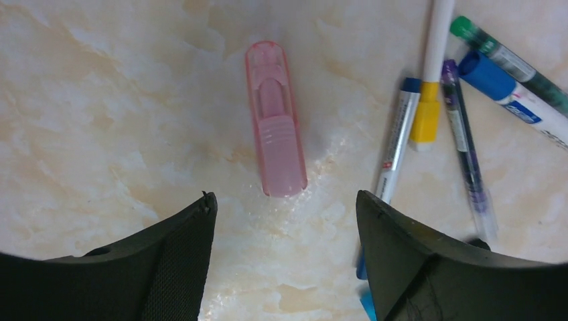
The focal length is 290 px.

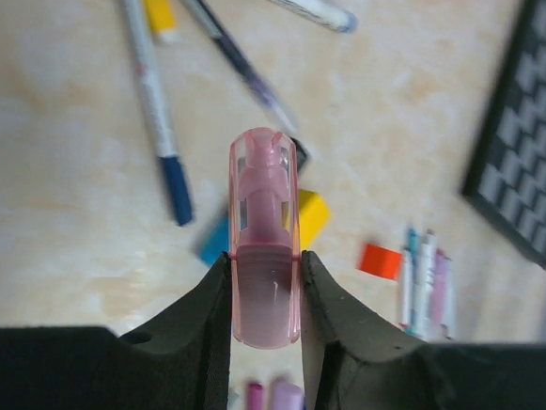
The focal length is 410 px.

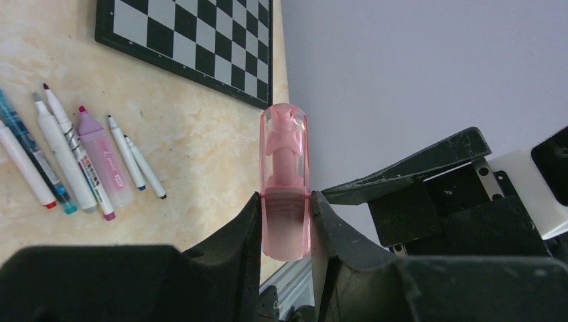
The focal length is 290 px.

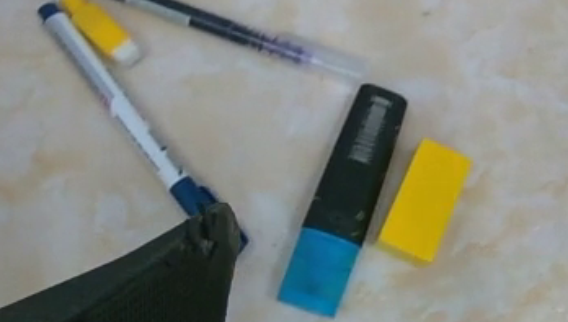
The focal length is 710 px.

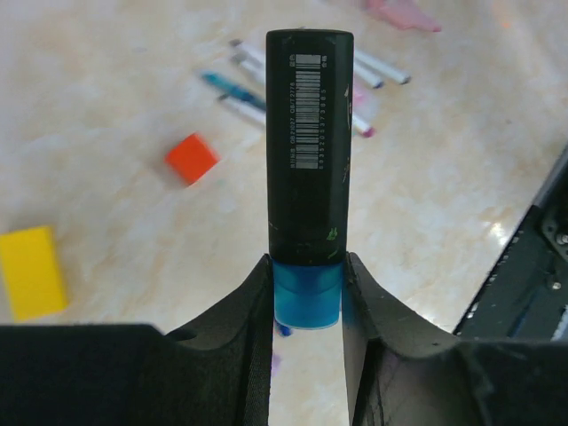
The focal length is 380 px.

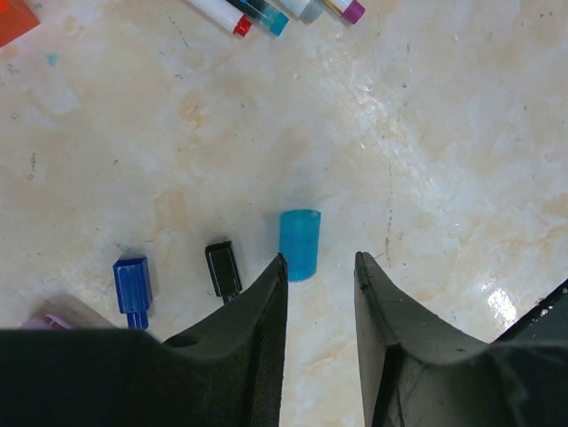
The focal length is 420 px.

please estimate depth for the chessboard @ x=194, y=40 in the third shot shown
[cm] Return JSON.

{"result_cm": 37.7}

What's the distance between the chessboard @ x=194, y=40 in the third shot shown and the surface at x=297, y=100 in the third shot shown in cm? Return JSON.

{"result_cm": 36.7}

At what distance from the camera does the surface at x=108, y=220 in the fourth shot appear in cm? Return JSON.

{"result_cm": 32.5}

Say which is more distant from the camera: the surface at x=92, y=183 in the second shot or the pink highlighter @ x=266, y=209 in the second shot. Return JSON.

{"result": "surface at x=92, y=183 in the second shot"}

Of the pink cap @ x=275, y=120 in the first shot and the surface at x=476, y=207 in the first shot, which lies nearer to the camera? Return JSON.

{"result": "pink cap @ x=275, y=120 in the first shot"}

